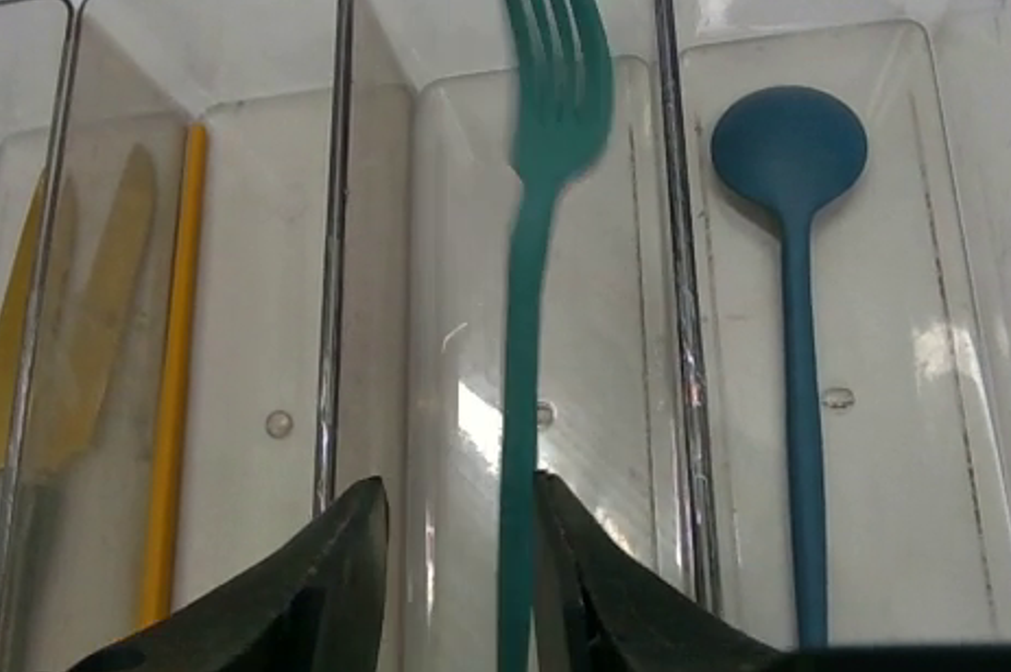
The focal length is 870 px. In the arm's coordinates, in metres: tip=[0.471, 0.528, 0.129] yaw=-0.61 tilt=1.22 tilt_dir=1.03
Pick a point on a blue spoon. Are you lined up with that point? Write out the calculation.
Blue spoon: at (789, 289)
Spot straight below the gripper: (533, 559)
Error right in the image ~ 0.071 m
Error up in the image ~ 0.067 m
Image right, in the arm's axes = (cos(yaw), sin(yaw)) = (cos(-0.61), sin(-0.61)) = (0.820, -0.573)
Image up, in the arm's axes = (-sin(yaw), cos(yaw)) = (0.573, 0.820)
Move = error right * image right + error up * image up = 0.071 * (0.820, -0.573) + 0.067 * (0.573, 0.820) = (0.097, 0.014) m
Goal = tip + move = (0.471, 0.528) + (0.097, 0.014) = (0.568, 0.542) m
Length of the move = sqrt(0.097**2 + 0.014**2) = 0.098 m
Lined up (within 0.02 m)? 0.098 >= 0.02, so no
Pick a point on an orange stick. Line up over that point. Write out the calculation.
Orange stick: at (175, 354)
Spot straight below the gripper: (533, 559)
Error right in the image ~ -0.106 m
Error up in the image ~ 0.065 m
Image right, in the arm's axes = (cos(yaw), sin(yaw)) = (cos(-0.61), sin(-0.61)) = (0.820, -0.573)
Image up, in the arm's axes = (-sin(yaw), cos(yaw)) = (0.573, 0.820)
Move = error right * image right + error up * image up = -0.106 * (0.820, -0.573) + 0.065 * (0.573, 0.820) = (-0.050, 0.114) m
Goal = tip + move = (0.471, 0.528) + (-0.050, 0.114) = (0.421, 0.642) m
Length of the move = sqrt((-0.050)**2 + 0.114**2) = 0.124 m
Lined up before the move (within 0.02 m)? 0.124 >= 0.02, so no
